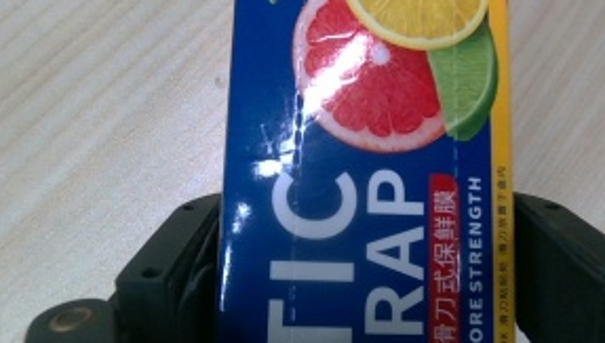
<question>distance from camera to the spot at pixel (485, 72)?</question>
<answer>72 mm</answer>
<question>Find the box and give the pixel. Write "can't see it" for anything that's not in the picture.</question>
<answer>(361, 102)</answer>
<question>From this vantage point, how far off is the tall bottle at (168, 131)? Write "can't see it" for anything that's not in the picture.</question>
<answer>can't see it</answer>
